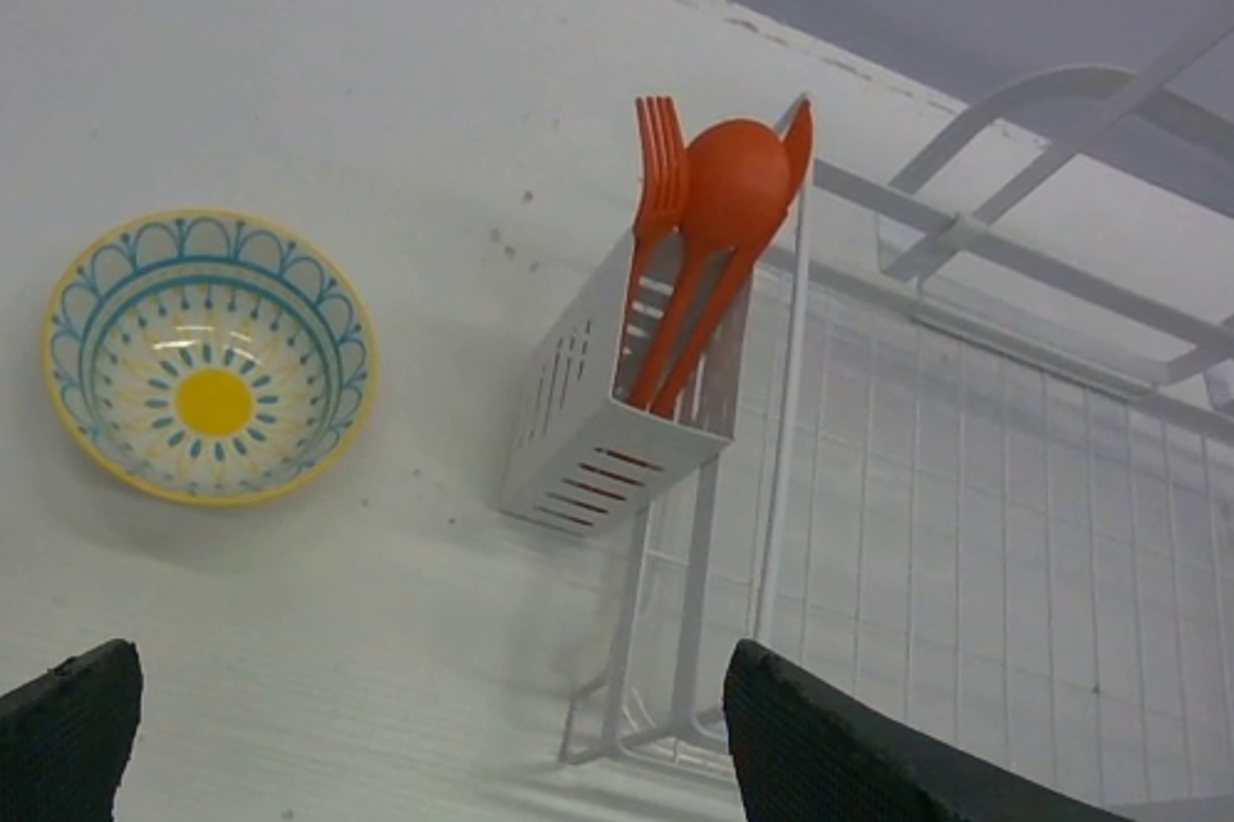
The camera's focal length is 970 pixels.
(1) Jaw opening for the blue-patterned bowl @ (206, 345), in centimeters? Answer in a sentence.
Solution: Measured across, the blue-patterned bowl @ (206, 345) comes to 11.9 centimeters.
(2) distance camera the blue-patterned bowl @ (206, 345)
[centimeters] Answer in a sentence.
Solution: The blue-patterned bowl @ (206, 345) appears at a camera distance of 39.8 centimeters.
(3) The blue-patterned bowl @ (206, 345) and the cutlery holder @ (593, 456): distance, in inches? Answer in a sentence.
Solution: The Euclidean distance from the blue-patterned bowl @ (206, 345) to the cutlery holder @ (593, 456) measures 6.6 inches.
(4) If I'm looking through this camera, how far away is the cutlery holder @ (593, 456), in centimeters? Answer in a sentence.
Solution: Looking through the camera, the cutlery holder @ (593, 456) is about 35.9 centimeters away.
